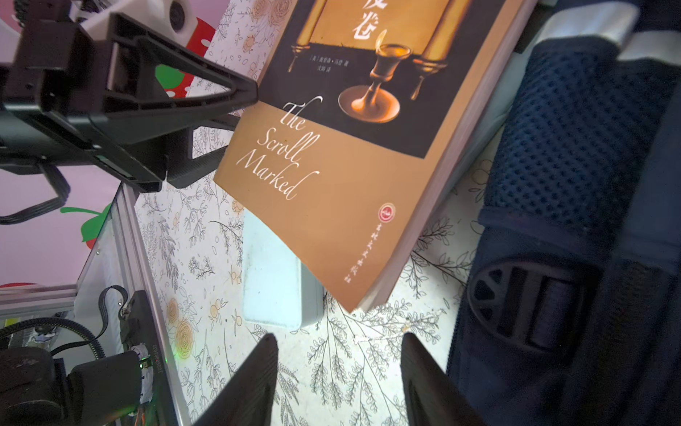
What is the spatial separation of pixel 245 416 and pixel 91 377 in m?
0.317

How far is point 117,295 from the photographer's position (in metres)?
0.350

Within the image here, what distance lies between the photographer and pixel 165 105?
13.1cm

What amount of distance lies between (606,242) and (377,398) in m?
0.139

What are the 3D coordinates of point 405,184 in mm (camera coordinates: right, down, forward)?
(27, -11, 102)

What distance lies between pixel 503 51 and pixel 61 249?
70.1cm

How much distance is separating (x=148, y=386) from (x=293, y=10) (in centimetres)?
39.0

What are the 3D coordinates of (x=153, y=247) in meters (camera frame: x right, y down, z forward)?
(-0.268, 0.046, 0.348)

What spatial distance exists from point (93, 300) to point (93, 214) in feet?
0.487

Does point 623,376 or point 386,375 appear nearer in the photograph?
point 623,376

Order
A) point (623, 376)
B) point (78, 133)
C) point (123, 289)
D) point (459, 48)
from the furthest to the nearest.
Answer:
point (123, 289) > point (78, 133) > point (459, 48) > point (623, 376)

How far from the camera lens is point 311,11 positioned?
159 millimetres

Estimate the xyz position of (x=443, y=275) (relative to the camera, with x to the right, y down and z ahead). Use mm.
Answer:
(59, 33, 141)

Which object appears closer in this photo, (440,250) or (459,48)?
(459,48)

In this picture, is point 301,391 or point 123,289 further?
point 123,289

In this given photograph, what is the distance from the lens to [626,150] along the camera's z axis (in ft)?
0.266

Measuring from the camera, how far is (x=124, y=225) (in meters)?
0.407

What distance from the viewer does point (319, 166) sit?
0.425 feet

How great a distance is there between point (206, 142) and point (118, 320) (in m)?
0.268

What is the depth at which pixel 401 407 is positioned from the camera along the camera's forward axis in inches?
5.73

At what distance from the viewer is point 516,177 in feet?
0.320

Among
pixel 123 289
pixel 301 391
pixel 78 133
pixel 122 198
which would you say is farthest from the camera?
pixel 122 198

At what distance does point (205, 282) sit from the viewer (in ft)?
0.883
